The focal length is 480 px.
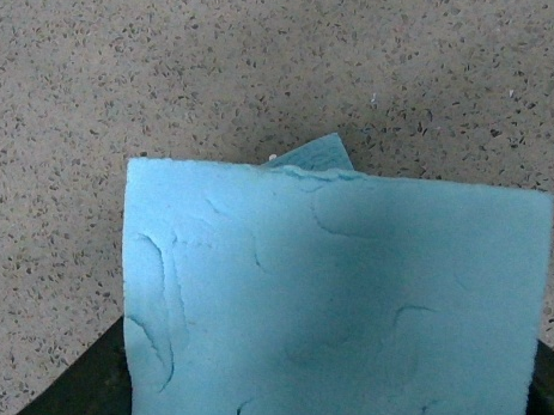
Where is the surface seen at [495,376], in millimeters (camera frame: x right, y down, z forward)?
(31, 24, 68)

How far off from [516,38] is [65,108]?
19.3cm

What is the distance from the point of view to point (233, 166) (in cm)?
7.2

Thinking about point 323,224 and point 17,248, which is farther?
point 17,248

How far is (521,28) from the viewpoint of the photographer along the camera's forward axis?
0.642ft

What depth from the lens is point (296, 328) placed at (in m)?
0.068

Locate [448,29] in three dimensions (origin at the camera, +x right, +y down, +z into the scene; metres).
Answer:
(0.070, -0.073, 0.198)

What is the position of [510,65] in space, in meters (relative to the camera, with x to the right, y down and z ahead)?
(0.094, -0.058, 0.195)

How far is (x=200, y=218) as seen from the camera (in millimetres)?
70

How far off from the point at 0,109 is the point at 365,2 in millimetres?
169

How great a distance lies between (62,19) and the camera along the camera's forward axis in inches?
8.36

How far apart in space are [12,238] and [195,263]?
6.77 inches

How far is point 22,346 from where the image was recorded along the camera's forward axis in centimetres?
20.2

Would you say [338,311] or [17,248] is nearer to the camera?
[338,311]

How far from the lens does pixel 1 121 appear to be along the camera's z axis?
211 millimetres

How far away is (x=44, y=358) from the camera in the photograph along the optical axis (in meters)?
0.200

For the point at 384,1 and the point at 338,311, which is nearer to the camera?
the point at 338,311

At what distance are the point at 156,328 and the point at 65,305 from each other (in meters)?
0.152

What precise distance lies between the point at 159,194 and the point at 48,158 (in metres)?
0.162

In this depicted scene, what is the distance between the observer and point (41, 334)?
20.1 cm

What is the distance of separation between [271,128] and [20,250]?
12.2cm
